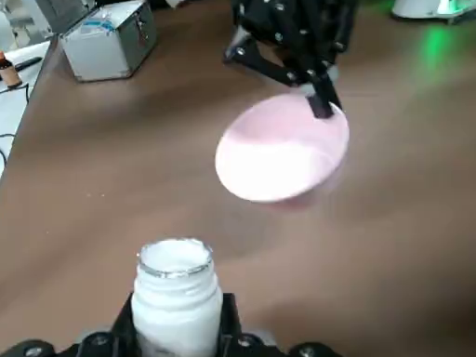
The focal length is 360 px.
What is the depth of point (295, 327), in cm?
35.6
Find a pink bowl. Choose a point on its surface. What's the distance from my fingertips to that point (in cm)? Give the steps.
Where the fingertips would meet: pixel (183, 310), depth ≈ 15.6 cm
Pink bowl: pixel (278, 152), depth ≈ 34.7 cm
Forward = object depth − fingertip depth = 34.7 − 15.6 = 19.1 cm
Right of the fingertips ≈ 8.1 cm
Down from the fingertips ≈ -9.1 cm
Straight-line distance = √(forward² + right² + down²) = √(19.1² + 8.1² + (-9.1)²) = 22.7 cm
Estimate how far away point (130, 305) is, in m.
0.14
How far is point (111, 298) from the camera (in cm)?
42.3
